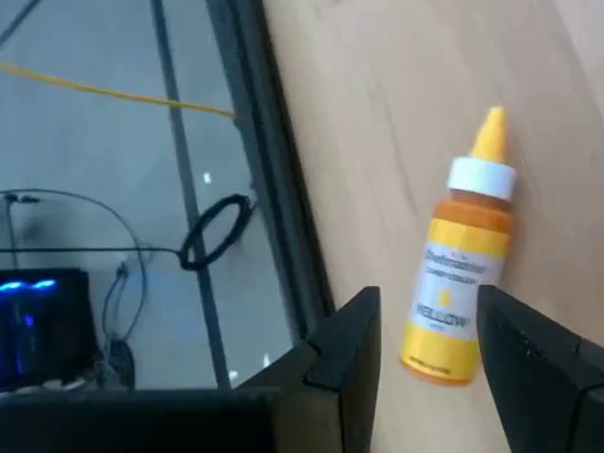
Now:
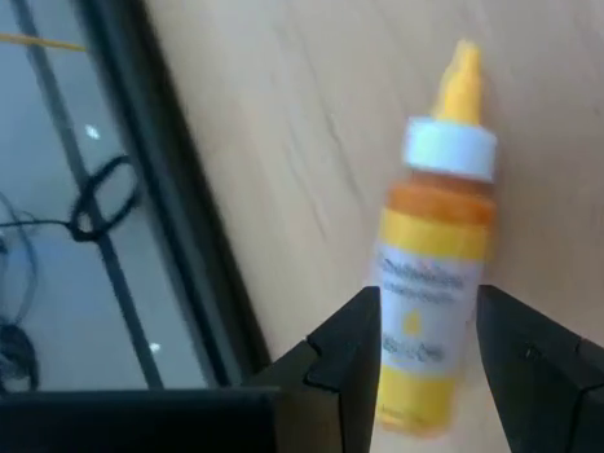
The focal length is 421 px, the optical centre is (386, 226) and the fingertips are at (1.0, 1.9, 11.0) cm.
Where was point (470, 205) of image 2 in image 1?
[493, 217]
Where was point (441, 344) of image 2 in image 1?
[467, 314]
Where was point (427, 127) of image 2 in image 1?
[464, 162]
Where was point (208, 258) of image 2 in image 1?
[307, 266]
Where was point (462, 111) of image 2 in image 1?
[490, 153]
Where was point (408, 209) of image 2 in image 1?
[448, 217]
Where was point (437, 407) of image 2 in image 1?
[462, 363]
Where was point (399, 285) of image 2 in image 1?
[437, 269]
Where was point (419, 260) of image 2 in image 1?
[453, 252]
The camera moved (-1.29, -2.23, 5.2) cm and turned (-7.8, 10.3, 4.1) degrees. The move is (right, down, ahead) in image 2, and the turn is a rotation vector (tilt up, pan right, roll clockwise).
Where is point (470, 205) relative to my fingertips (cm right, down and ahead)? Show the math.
In image 1: (493, 217)
Lens distortion: small
Corrected for the turn = (493, 217) rotated by (7.8, -10.3, -4.1) degrees = (413, 155)
Disparity in x = 413 − 470 = -57 px
Pixels from centre = 413 − 386 = 27 px
Depth = (focal length × move right − pixels from centre × move ahead) / disparity = (421 × (-1.29) − 27 × 5.2) / (-57) = (-543.09 − 140.4) / (-57) = -683.49 / (-57) = 12.0 cm
Right of the camera = (x − centre x) × depth / focal length = (470 − 386) × 12.0 / 421 = 2.4 cm
Down from the camera = (y − centre y) × depth / focal length = (205 − 226) × 12.0 / 421 = -0.6 cm
Offset = (right, down, depth) − fingertips = (2.4, -0.6, 12.0) − (1.0, 1.9, 11.0) = (1.4, -2.5, 1.0) cm
Between the fingers? no
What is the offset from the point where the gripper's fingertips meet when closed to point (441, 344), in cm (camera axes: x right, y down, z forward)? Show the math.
In image 1: (467, 314)
Lens distortion: small
Corrected for the turn = (467, 314) rotated by (7.8, -10.3, -4.1) degrees = (393, 251)
Disparity in y = 251 − 344 = -93 px
Pixels from centre = 251 − 226 = 25 px
Depth = (focal length × move down − pixels from centre × move ahead) / disparity = (421 × (-2.23) − 25 × 5.2) / (-93) = (-938.83 − 130) / (-93) = -1068.83 / (-93) = 11.5 cm
Right of the camera = (x − centre x) × depth / focal length = (441 − 386) × 11.5 / 421 = 1.5 cm
Down from the camera = (y − centre y) × depth / focal length = (344 − 226) × 11.5 / 421 = 3.2 cm
Offset = (right, down, depth) − fingertips = (1.5, 3.2, 11.5) − (1.0, 1.9, 11.0) = (0.5, 1.3, 0.5) cm
Between the fingers? maybe
